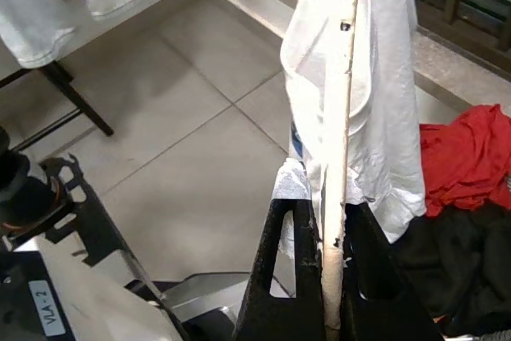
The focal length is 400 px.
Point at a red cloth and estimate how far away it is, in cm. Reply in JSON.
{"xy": [474, 149], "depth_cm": 61.8}
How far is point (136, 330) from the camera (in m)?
0.372
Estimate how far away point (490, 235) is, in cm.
58.2
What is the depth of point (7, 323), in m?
0.225
